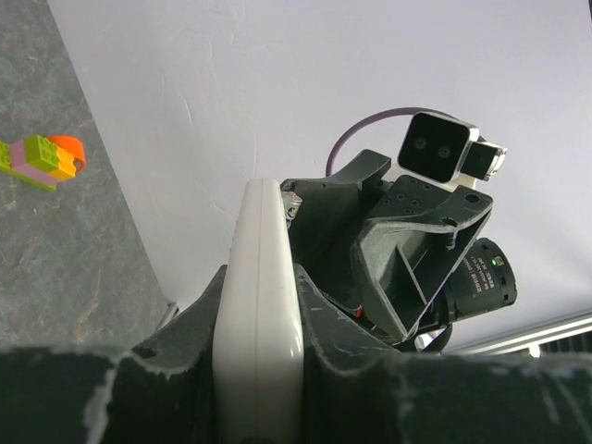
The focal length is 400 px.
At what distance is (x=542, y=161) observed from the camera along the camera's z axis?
2.685 feet

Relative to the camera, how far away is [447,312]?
11.81 inches

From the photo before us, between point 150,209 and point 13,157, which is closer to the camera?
point 13,157

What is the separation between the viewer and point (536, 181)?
2.711 feet

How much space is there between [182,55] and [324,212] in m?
0.633

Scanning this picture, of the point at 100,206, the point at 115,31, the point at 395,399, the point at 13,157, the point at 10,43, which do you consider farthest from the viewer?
the point at 115,31

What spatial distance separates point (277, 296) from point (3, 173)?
0.470 metres

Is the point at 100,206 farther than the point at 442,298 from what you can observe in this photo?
Yes

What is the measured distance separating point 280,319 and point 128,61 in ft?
2.538

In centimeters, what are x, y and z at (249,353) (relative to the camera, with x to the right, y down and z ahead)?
(-0.9, 2.6, 7.7)

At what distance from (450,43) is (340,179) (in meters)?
0.654

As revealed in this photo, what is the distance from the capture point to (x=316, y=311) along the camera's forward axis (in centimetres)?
9.8

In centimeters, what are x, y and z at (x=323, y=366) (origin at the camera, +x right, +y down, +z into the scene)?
(0.4, 2.3, 6.5)

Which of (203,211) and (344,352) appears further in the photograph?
(203,211)

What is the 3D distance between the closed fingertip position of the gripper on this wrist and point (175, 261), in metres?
0.699

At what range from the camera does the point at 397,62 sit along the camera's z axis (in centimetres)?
75.8

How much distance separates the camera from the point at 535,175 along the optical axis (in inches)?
32.43

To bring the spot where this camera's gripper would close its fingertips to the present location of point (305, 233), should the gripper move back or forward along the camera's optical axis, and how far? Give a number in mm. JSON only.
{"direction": "forward", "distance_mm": 63}

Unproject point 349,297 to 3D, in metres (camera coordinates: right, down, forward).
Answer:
(0.030, 0.043, 0.230)

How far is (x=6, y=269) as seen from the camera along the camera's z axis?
38.7 cm

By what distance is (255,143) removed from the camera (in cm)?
77.2

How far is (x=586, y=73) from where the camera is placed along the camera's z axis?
788 millimetres

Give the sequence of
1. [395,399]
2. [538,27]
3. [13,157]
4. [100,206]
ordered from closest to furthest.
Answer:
1. [395,399]
2. [13,157]
3. [100,206]
4. [538,27]

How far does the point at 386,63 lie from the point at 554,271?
0.560 m

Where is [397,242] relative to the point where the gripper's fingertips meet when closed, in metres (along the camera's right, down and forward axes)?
(0.059, -0.009, 0.040)

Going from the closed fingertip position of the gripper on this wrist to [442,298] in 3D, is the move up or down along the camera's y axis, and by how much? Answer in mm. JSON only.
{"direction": "down", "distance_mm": 37}

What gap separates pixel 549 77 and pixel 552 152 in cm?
14.2
